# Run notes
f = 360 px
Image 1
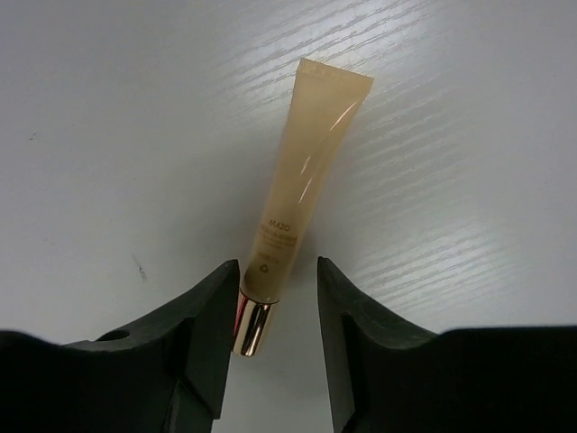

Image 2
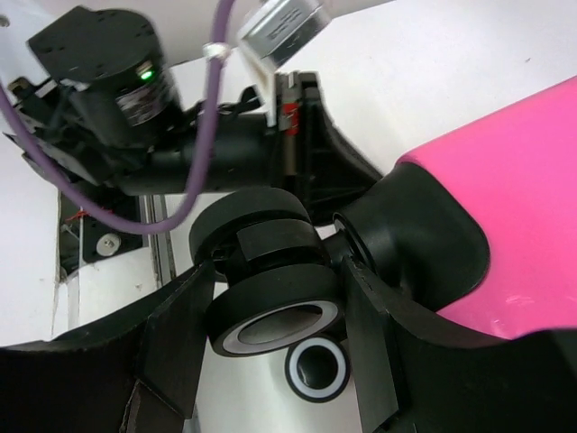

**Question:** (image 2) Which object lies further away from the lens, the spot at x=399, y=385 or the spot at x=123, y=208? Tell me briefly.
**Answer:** The more distant is the spot at x=123, y=208.

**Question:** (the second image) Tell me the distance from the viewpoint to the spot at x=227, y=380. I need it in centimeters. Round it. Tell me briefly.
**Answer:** I'd estimate 32 centimeters.

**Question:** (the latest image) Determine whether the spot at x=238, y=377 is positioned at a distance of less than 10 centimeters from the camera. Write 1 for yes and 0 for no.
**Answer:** 0

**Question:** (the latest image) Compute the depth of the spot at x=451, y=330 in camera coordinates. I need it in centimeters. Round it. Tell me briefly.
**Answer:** It's about 7 centimeters away.

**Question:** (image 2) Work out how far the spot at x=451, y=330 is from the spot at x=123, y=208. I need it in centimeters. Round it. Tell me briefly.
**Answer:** I get 44 centimeters.

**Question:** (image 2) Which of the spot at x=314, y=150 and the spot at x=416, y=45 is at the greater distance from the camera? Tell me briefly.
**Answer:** The spot at x=416, y=45 is the farther one.

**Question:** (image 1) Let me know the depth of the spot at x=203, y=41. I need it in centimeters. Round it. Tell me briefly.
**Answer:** Looks like 15 centimeters.

